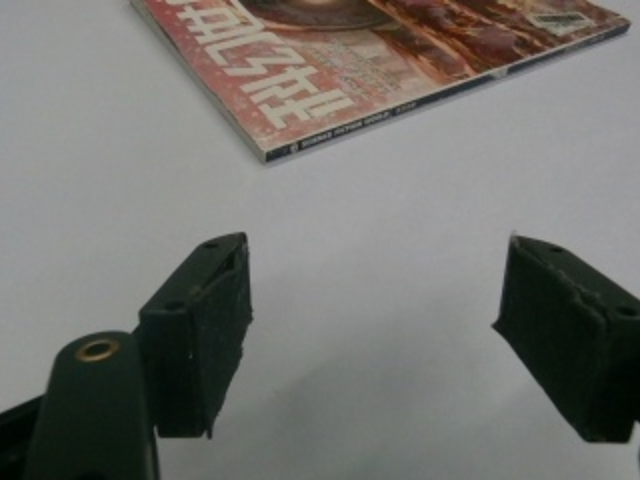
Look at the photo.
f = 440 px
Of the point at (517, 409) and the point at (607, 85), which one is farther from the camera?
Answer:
The point at (607, 85).
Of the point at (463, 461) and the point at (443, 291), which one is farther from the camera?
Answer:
The point at (443, 291).
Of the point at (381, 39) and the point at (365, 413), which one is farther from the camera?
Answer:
The point at (381, 39).
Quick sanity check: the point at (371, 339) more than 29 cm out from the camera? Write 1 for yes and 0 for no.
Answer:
0
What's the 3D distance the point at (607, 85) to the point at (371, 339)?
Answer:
20.6 cm.
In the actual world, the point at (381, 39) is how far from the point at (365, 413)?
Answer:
20.4 cm.
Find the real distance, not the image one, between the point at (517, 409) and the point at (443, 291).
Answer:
4.1 cm.
